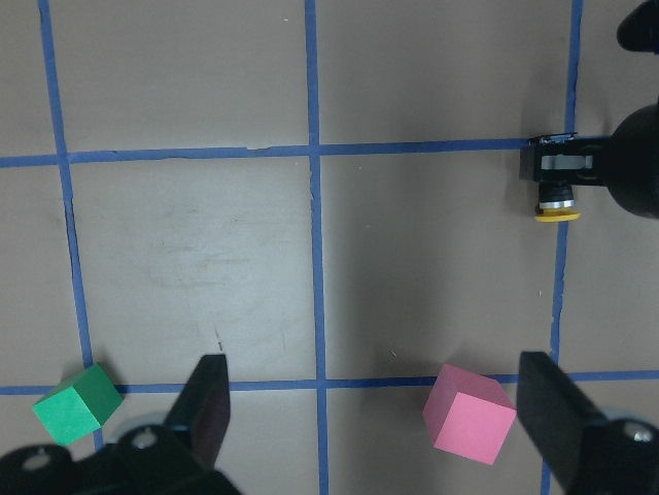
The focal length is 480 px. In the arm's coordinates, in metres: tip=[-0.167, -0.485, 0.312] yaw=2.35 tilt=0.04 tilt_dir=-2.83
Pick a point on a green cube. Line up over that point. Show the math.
Green cube: at (78, 406)
Going straight down, the gripper lands at: (351, 232)
Gap right in the picture ≈ -0.253 m
Gap up in the picture ≈ -0.152 m
Picture right, in the arm's axes = (cos(yaw), sin(yaw)) = (cos(2.35), sin(2.35)) = (-0.703, 0.711)
Picture up, in the arm's axes = (-sin(yaw), cos(yaw)) = (-0.711, -0.703)
Move = gap right × picture right + gap up × picture up = -0.253 × (-0.703, 0.711) + (-0.152) × (-0.711, -0.703) = (0.286, -0.073) m
Target = tip + move = (-0.167, -0.485) + (0.286, -0.073) = (0.119, -0.558) m
Distance to move = √(0.286² + (-0.073)²) = 0.295 m
Lined up to begin with (within 0.02 m)? 0.295 ≥ 0.02, so no
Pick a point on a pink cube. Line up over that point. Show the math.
Pink cube: at (470, 413)
Going straight down, the gripper lands at: (351, 232)
Gap right in the picture ≈ 0.104 m
Gap up in the picture ≈ -0.157 m
Picture right, in the arm's axes = (cos(yaw), sin(yaw)) = (cos(2.35), sin(2.35)) = (-0.703, 0.711)
Picture up, in the arm's axes = (-sin(yaw), cos(yaw)) = (-0.711, -0.703)
Move = gap right × picture right + gap up × picture up = 0.104 × (-0.703, 0.711) + (-0.157) × (-0.711, -0.703) = (0.039, 0.184) m
Target = tip + move = (-0.167, -0.485) + (0.039, 0.184) = (-0.128, -0.301) m
Distance to move = √(0.039² + 0.184²) = 0.188 m
Lined up to begin with (within 0.02 m)? 0.188 ≥ 0.02, so no
